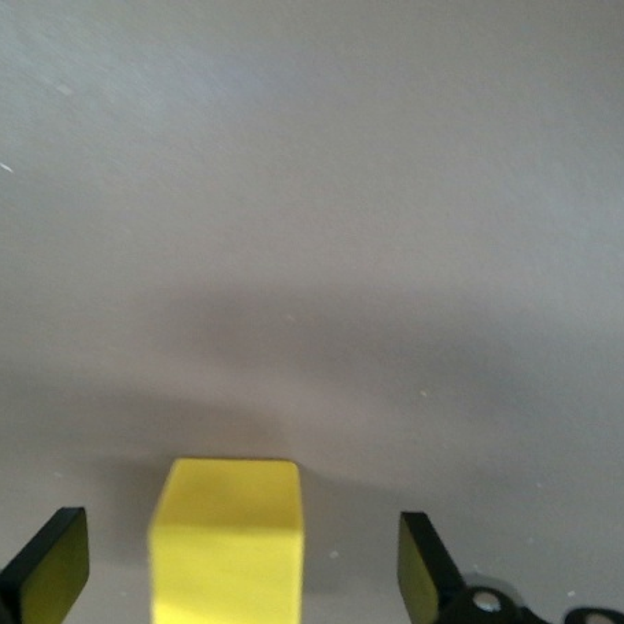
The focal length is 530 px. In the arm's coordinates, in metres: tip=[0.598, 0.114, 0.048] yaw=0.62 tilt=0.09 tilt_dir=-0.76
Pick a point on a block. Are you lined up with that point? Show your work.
Block: at (226, 531)
Where the gripper would land: (250, 494)
Error right in the picture: about -0.007 m
Error up in the picture: about -0.005 m
Picture right, in the arm's axes = (cos(yaw), sin(yaw)) = (cos(0.62), sin(0.62)) = (0.814, 0.581)
Picture up, in the arm's axes = (-sin(yaw), cos(yaw)) = (-0.581, 0.814)
Move = error right * picture right + error up * picture up = -0.007 * (0.814, 0.581) + (-0.005) * (-0.581, 0.814) = (-0.003, -0.008) m
New position = tip + move = (0.598, 0.114) + (-0.003, -0.008) = (0.595, 0.106) m
Distance to move = sqrt((-0.003)^2 + (-0.008)^2) = 0.009 m
Lined up (within 0.02 m)? 0.009 < 0.02, so yes
